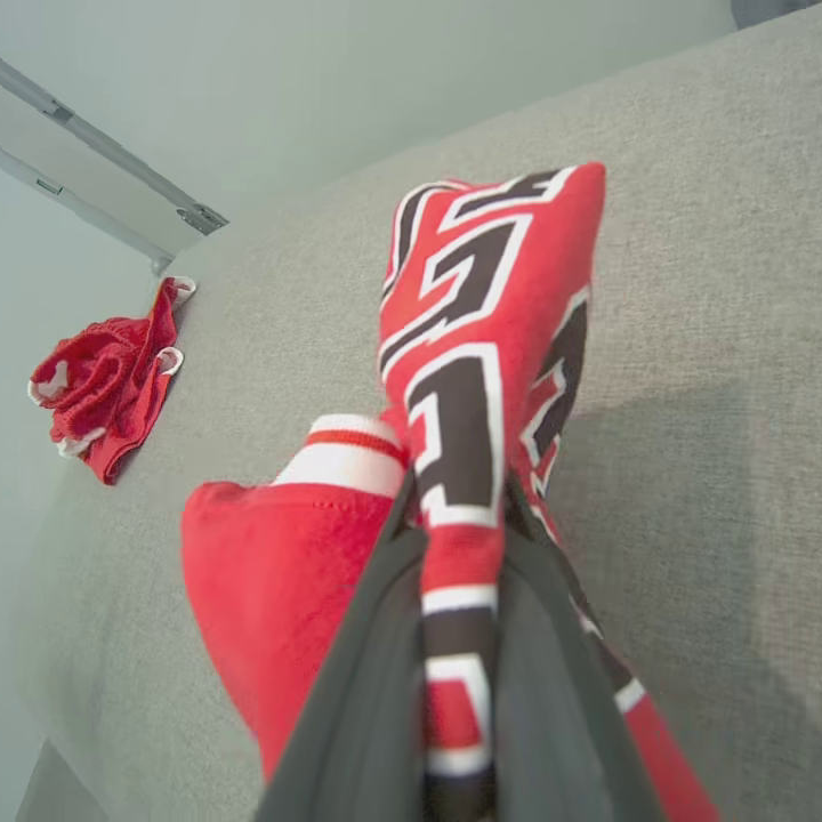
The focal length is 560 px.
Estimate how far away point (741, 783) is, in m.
0.144
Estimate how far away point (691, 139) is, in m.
0.242
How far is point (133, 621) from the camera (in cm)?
37.5
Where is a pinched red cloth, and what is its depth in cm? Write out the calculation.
Pixel: (103, 375)
Edges: (58, 450), (180, 277)
Size in pixels = sqrt((180 - 58)^2 + (450 - 277)^2) = 212 px
Actual size: about 18.5 cm
Depth = focal length * actual size / size in pixels = 560 * 18.5 / 212 = 48.9 cm
